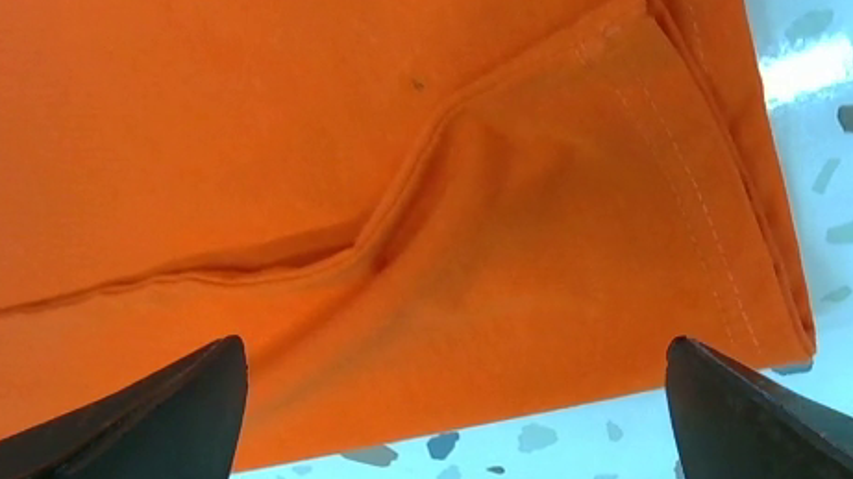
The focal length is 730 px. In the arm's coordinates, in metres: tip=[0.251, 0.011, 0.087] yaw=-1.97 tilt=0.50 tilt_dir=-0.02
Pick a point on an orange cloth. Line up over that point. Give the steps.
Orange cloth: pixel (374, 95)
Where the gripper would land: (505, 226)
Gap right in the image ≈ -0.039 m
Gap up in the image ≈ 0.037 m
Image right, in the arm's axes = (cos(yaw), sin(yaw)) = (cos(-1.97), sin(-1.97)) = (-0.389, -0.921)
Image up, in the arm's axes = (-sin(yaw), cos(yaw)) = (0.921, -0.389)
Move = gap right × image right + gap up × image up = -0.039 × (-0.389, -0.921) + 0.037 × (0.921, -0.389) = (0.049, 0.022) m
Goal = tip + move = (0.251, 0.011) + (0.049, 0.022) = (0.300, 0.033) m
Length of the move = √(0.049² + 0.022²) = 0.054 m
Lined up before moving (within 0.02 m)? 0.054 ≥ 0.02, so no
